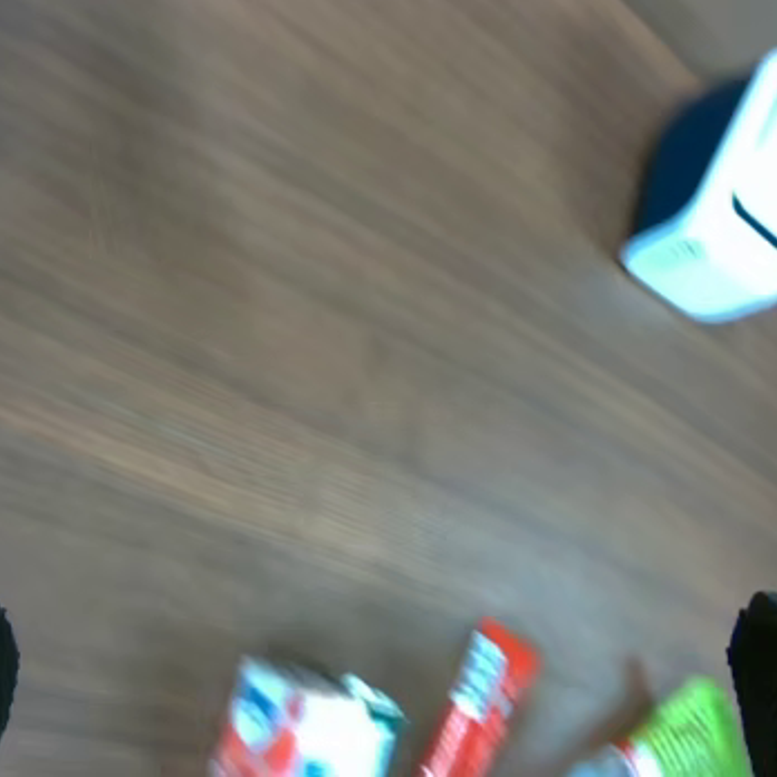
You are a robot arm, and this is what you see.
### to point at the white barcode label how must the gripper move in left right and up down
Right by 0.049 metres, down by 0.199 metres

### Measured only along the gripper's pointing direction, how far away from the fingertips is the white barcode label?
0.171 metres

